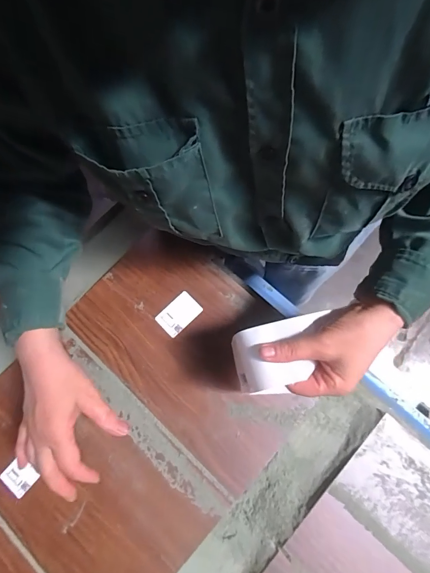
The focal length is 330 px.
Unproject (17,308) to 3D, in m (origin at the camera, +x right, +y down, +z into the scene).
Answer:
(-0.199, 0.022, 0.325)

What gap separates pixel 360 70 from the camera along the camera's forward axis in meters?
0.20

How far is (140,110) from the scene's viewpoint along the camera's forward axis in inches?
9.22

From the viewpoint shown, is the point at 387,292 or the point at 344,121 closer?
the point at 344,121

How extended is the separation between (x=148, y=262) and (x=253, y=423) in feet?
0.90

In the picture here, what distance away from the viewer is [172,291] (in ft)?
1.61

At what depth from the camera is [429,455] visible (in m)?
0.44

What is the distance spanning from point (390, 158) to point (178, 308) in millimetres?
325

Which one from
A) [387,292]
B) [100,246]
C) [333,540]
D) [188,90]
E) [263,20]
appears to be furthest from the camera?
[100,246]

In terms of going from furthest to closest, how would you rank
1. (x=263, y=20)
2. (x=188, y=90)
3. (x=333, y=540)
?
(x=333, y=540) → (x=188, y=90) → (x=263, y=20)

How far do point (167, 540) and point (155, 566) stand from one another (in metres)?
0.03

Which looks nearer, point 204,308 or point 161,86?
point 161,86

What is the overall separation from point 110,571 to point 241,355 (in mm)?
320

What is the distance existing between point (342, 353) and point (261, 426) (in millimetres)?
194

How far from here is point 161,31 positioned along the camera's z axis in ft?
0.64

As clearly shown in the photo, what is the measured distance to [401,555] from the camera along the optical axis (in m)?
0.40

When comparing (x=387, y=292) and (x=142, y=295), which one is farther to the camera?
(x=142, y=295)

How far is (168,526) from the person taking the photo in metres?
0.41

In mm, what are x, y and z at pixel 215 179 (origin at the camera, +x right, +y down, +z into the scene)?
(0, -90, 283)

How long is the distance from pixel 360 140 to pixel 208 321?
307 millimetres

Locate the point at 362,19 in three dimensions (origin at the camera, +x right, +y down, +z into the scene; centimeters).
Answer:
(7.7, -13.9, 18.1)

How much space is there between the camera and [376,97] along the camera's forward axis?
0.704 ft

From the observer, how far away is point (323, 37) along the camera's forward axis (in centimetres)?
18.7
